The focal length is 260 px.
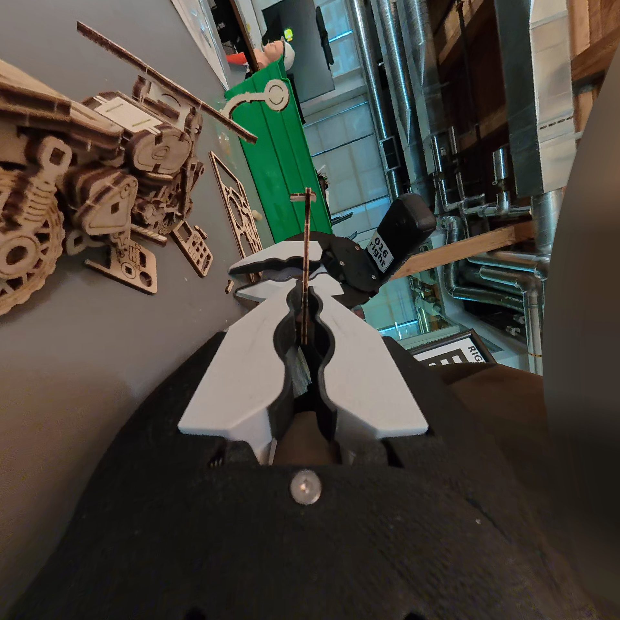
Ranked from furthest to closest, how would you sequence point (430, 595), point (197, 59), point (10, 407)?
1. point (197, 59)
2. point (10, 407)
3. point (430, 595)

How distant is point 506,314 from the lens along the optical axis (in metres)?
3.346

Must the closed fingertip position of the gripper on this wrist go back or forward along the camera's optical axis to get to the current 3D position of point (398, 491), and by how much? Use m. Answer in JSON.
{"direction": "back", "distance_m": 0.103}

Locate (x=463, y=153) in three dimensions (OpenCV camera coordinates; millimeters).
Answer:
(2196, -2238, 3721)

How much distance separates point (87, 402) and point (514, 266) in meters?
3.156

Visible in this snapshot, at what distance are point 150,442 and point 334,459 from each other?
20.7 centimetres

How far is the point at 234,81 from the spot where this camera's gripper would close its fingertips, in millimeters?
649

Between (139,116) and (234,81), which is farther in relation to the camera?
(234,81)

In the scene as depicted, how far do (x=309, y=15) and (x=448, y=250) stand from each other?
16.101ft

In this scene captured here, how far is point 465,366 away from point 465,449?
340 mm

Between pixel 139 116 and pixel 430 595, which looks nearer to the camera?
pixel 430 595

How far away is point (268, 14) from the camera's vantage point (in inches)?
171.07

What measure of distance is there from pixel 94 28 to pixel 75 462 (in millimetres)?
209

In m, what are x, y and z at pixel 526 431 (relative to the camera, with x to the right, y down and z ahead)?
(0.189, 0.106, 0.227)

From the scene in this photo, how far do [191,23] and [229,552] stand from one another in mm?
510

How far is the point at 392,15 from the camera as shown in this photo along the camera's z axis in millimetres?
4052

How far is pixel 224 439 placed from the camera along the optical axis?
0.063m

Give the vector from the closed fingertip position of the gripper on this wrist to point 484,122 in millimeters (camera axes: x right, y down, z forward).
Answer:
(2188, -2336, 3114)

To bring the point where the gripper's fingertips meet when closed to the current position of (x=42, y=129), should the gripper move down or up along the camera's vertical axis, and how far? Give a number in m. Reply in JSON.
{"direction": "up", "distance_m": 0.022}

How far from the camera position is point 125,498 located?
52 mm

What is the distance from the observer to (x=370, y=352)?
8.7 cm

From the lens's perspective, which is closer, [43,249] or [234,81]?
[43,249]

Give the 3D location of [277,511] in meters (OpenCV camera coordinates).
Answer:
(-0.006, 0.036, 0.047)

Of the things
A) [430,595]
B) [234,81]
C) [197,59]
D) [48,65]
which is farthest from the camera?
[234,81]

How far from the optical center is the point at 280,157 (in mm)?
418

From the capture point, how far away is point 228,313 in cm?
19.6

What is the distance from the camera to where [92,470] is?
77 millimetres
